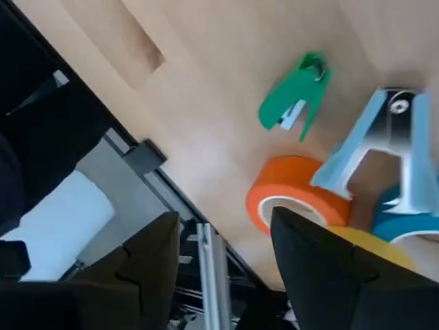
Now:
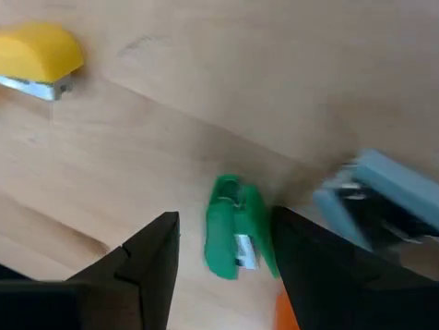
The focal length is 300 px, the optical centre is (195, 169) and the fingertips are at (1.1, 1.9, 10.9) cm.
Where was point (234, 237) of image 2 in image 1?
[299, 100]
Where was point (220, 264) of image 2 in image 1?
[269, 118]
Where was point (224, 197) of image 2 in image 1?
[313, 69]
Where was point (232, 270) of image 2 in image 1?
[272, 124]
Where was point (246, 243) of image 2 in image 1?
[298, 108]
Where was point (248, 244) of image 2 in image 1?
[299, 109]
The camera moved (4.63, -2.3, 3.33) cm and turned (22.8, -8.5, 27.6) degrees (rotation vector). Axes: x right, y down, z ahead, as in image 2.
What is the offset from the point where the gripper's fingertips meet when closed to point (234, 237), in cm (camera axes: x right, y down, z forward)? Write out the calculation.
Match in image 1: (299, 100)
Lens distortion: small
Corrected for the turn = (299, 100) rotated by (-22.8, 8.5, -27.6) degrees = (328, 164)
Shift in x = 328 − 234 = 94 px
Pixels from centre = 328 − 195 = 133 px
Depth = (focal length × move right − pixels from centre × move ahead) / shift = (300 × 4.63 − 133 × 3.33) / 94 = (1389 − 442.89) / 94 = 946.11 / 94 = 10.1 cm
Right of the camera = (x − centre x) × depth / focal length = (234 − 195) × 10.1 / 300 = 1.3 cm
Down from the camera = (y − centre y) × depth / focal length = (237 − 169) × 10.1 / 300 = 2.3 cm
From the fingertips = (right, down, depth) − fingertips = (1.3, 2.3, 10.1) − (1.1, 1.9, 10.9) = (0.2, 0.4, -0.8) cm
Is that point where the fingertips would close? yes
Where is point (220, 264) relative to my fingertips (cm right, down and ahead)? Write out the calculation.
Match in image 1: (269, 118)
Lens distortion: small
Corrected for the turn = (269, 118) rotated by (-22.8, 8.5, -27.6) degrees = (311, 194)
Shift in x = 311 − 220 = 91 px
Pixels from centre = 311 − 195 = 116 px
Depth = (focal length × move right − pixels from centre × move ahead) / shift = (300 × 4.63 − 116 × 3.33) / 91 = (1389 − 386.28) / 91 = 1002.72 / 91 = 11.0 cm
Right of the camera = (x − centre x) × depth / focal length = (220 − 195) × 11.0 / 300 = 0.9 cm
Down from the camera = (y − centre y) × depth / focal length = (264 − 169) × 11.0 / 300 = 3.5 cm
From the fingertips = (right, down, depth) − fingertips = (0.9, 3.5, 11.0) − (1.1, 1.9, 10.9) = (-0.2, 1.6, 0.1) cm
Is that point where the fingertips would close? maybe
